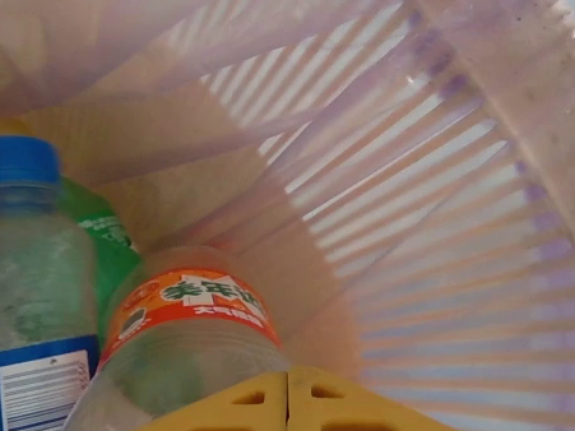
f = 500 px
(1) What's the camera's distance to the blue-capped bottle at (3, 297) in centimetres? A rough figure will do. Reply in plain English.
Solution: Somewhere near 16 centimetres.
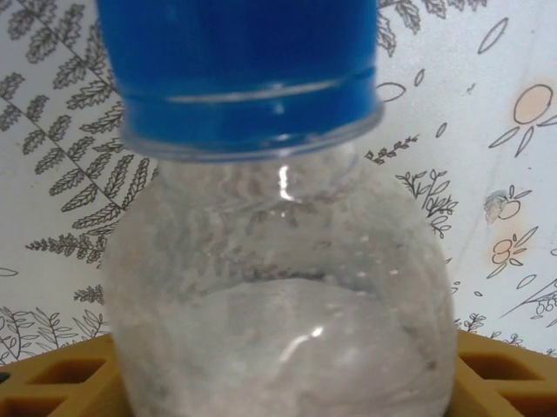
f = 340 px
(2) What's the camera's distance to the surface at (509, 185) in centimetres? A rough figure will do. Reply in plain English.
Solution: Somewhere near 8 centimetres.
